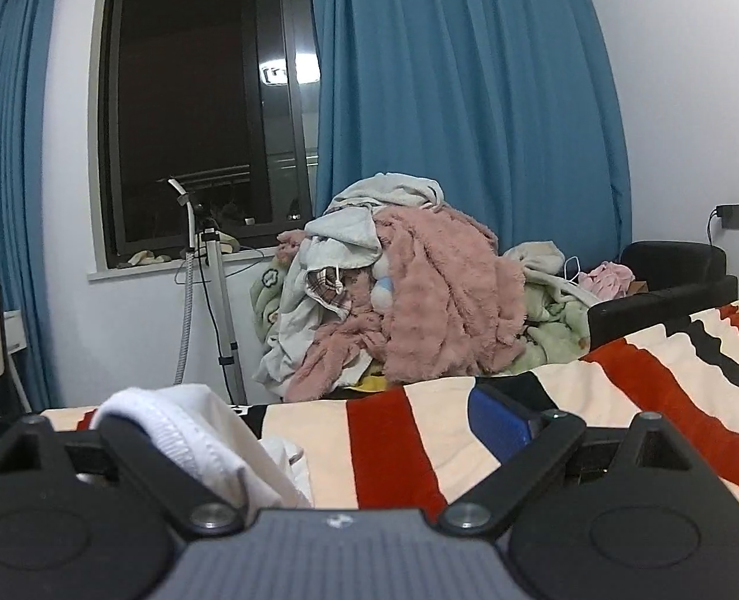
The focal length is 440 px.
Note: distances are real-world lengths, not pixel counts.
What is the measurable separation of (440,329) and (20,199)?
180.6 centimetres

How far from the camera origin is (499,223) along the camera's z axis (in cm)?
170.0

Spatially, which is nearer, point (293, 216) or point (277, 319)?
point (277, 319)

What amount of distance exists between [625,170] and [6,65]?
296.9cm

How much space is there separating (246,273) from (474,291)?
86.6cm

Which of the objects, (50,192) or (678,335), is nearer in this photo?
(678,335)

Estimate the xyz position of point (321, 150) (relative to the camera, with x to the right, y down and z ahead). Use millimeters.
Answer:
(-178, -563, 1570)

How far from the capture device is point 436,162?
1649mm

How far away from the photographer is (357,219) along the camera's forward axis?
1.259 metres

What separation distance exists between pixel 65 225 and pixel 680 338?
211.9 cm

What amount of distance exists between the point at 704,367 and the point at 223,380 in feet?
4.968

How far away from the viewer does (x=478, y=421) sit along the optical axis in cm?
12.6

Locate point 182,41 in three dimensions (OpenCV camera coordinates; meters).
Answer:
(-0.833, -1.176, 1.596)

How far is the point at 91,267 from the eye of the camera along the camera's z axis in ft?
5.214

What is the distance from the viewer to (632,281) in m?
1.459

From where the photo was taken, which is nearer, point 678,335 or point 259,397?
point 678,335

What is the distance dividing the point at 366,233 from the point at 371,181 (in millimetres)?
289

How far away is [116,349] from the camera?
64.00 inches

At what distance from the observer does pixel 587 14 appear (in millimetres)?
1604

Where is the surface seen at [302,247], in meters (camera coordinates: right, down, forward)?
(-0.198, -0.156, 1.275)

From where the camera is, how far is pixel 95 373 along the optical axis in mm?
1619
